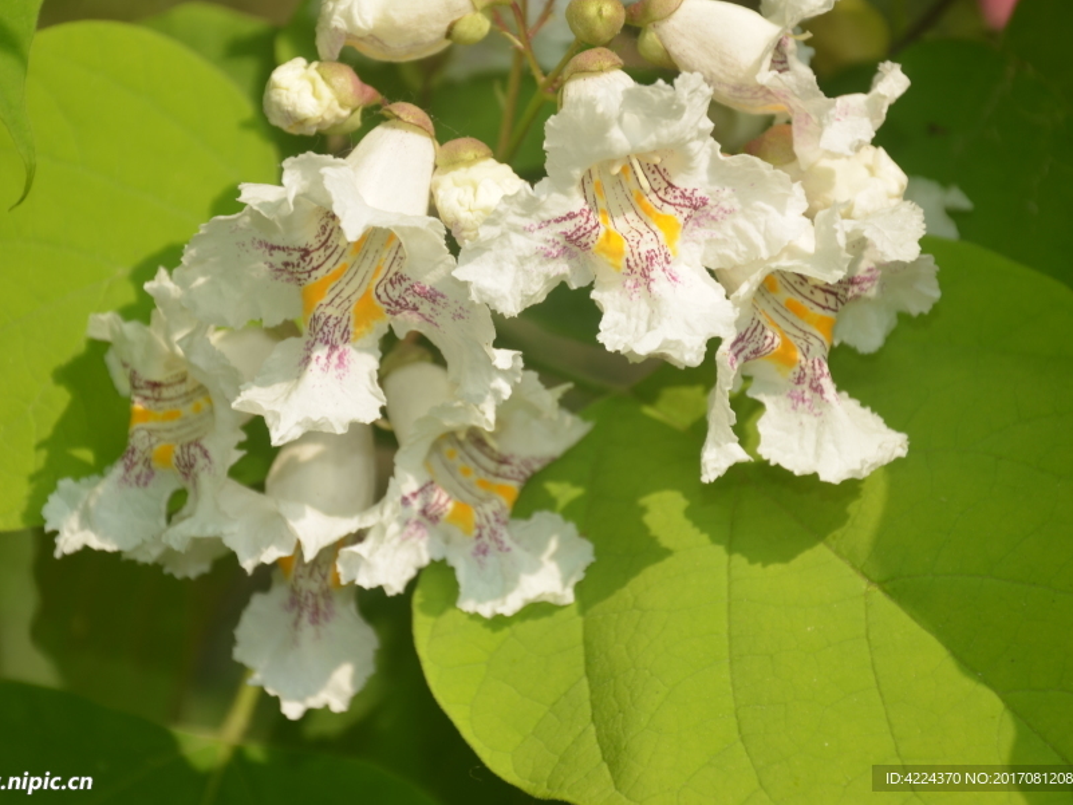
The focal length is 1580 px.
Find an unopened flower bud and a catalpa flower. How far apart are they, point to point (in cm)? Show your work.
Unopened flower bud: at (403, 4), depth: about 20.2 cm
Catalpa flower: at (823, 315), depth: about 20.6 cm
Difference in the image plane: about 6.7 cm
Depth difference = 20.6 - 20.2 = 0.4 cm
Total distance = sqrt(difference in the image plane^2 + depth difference^2) = sqrt(6.7^2 + 0.4^2) = 6.7 cm
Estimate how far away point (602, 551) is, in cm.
21.5
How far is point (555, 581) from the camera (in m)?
0.210
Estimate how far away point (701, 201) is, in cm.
18.9
